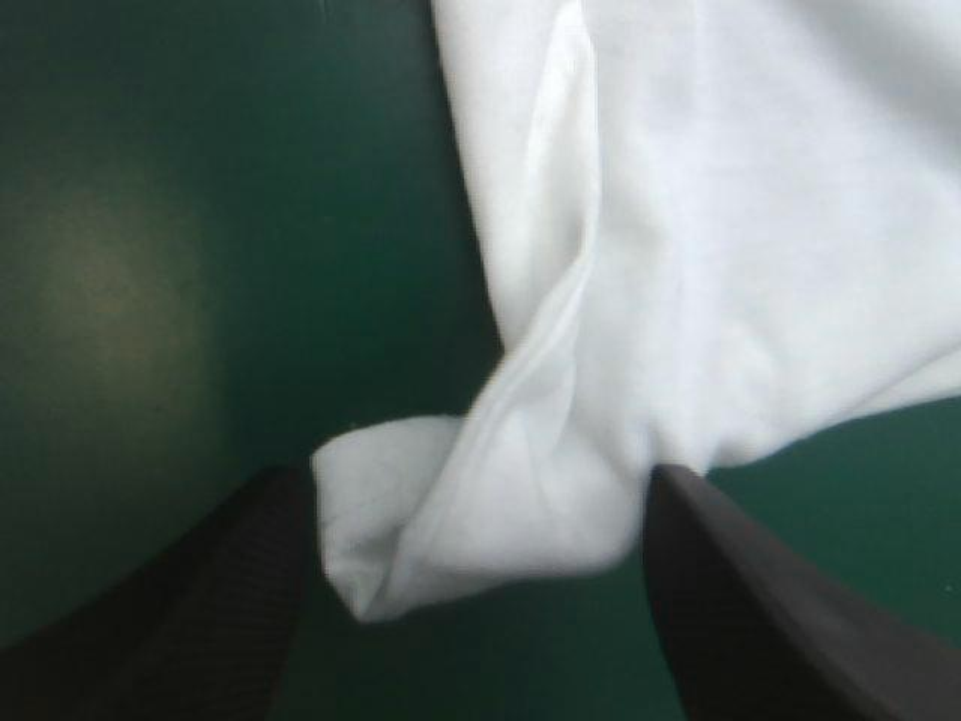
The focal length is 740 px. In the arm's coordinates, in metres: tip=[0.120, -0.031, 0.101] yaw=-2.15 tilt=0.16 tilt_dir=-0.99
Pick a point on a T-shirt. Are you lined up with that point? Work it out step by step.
T-shirt: pixel (494, 512)
Spot straight below the gripper: (484, 518)
Error right in the picture ≈ 0.001 m
Error up in the picture ≈ 0.003 m
Picture right, in the arm's axes = (cos(yaw), sin(yaw)) = (cos(-2.15), sin(-2.15)) = (-0.547, -0.837)
Picture up, in the arm's axes = (-sin(yaw), cos(yaw)) = (0.837, -0.547)
Move = error right * picture right + error up * picture up = 0.001 * (-0.547, -0.837) + 0.003 * (0.837, -0.547) = (0.002, -0.002) m
Target = tip + move = (0.120, -0.031) + (0.002, -0.002) = (0.122, -0.033) m
Distance to move = sqrt(0.002^2 + (-0.002)^2) = 0.003 m
Lined up (within 0.02 m)? 0.003 < 0.02, so yes
